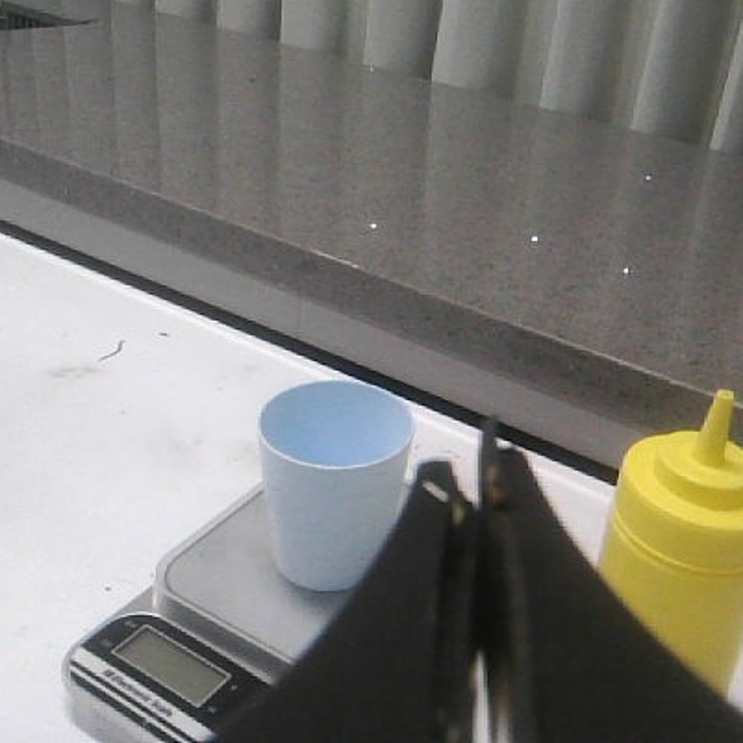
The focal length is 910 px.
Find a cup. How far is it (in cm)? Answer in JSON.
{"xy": [338, 436], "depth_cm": 46.6}
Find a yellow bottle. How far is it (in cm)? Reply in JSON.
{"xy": [695, 512], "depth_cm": 33.7}
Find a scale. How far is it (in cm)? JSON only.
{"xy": [201, 645], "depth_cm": 43.1}
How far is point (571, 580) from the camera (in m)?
0.083
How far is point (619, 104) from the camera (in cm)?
125.0
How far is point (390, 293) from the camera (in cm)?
67.2
